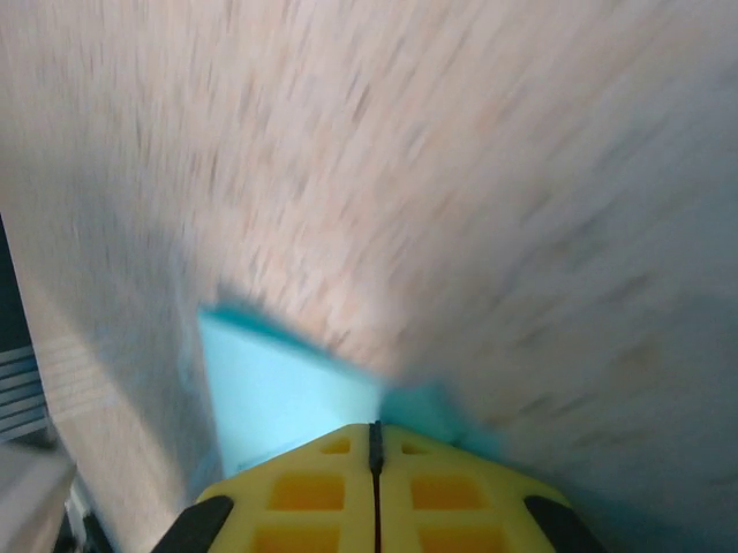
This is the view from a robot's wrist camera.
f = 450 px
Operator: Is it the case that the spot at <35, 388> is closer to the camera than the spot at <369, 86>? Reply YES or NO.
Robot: NO.
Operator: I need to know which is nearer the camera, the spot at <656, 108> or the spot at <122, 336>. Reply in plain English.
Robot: Of the spot at <656, 108> and the spot at <122, 336>, nearest the camera position is the spot at <656, 108>.
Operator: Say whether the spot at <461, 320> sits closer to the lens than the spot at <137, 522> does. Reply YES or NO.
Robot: YES.
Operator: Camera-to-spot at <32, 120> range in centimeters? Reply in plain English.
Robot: The camera sees the spot at <32, 120> at a depth of 27.8 centimetres.
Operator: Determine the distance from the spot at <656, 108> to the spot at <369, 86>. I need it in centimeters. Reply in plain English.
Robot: The 3D distance between the spot at <656, 108> and the spot at <369, 86> comes to 4.5 centimetres.
